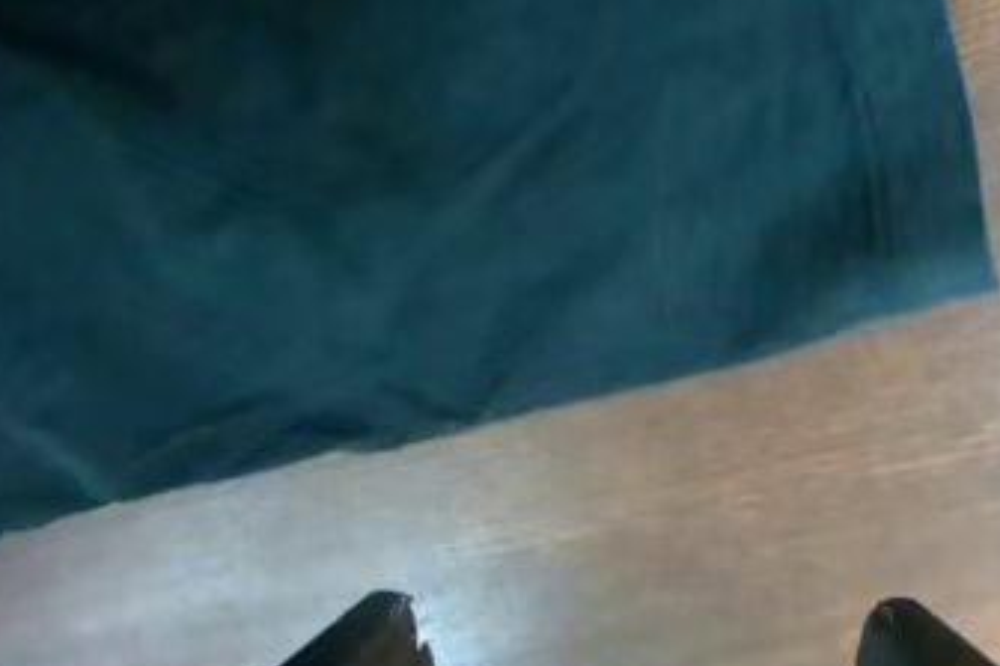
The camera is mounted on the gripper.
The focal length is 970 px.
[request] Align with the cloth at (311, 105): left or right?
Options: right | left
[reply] left
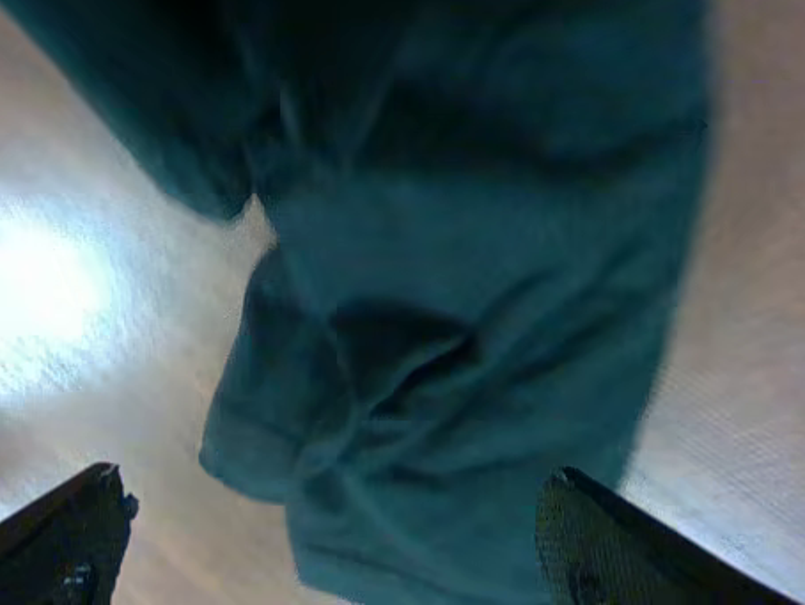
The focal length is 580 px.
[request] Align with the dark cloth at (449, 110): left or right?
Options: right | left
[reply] right
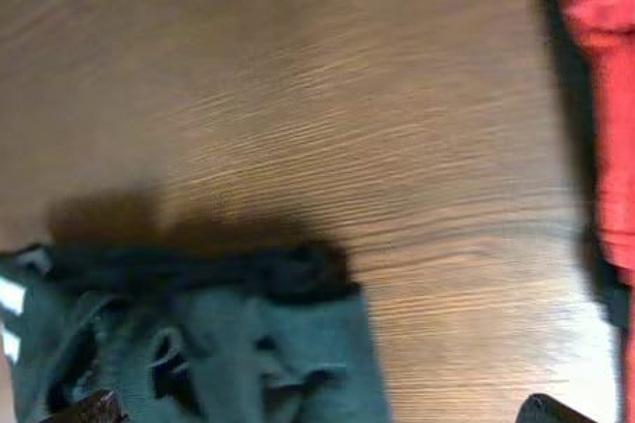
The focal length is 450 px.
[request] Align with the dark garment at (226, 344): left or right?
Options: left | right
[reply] left
